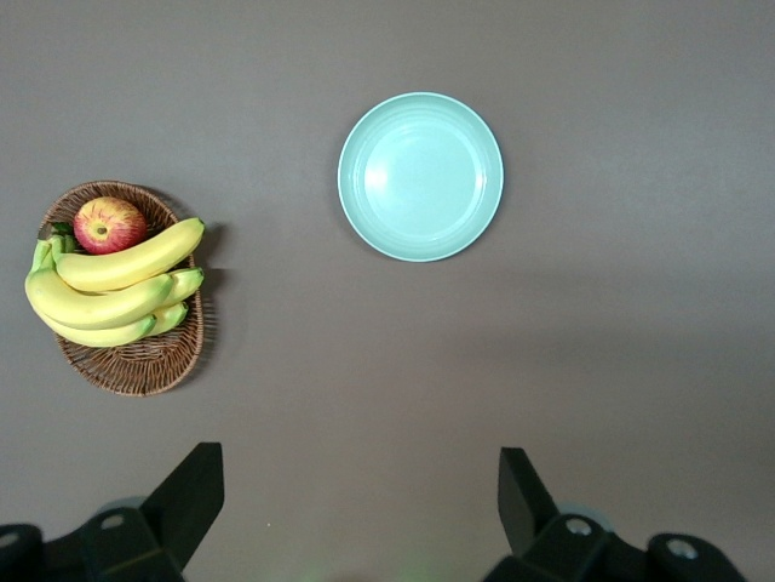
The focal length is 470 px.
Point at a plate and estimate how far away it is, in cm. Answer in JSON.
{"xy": [420, 164], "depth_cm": 57.9}
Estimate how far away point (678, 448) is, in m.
0.633
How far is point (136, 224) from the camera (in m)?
0.558
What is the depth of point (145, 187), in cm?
60.1
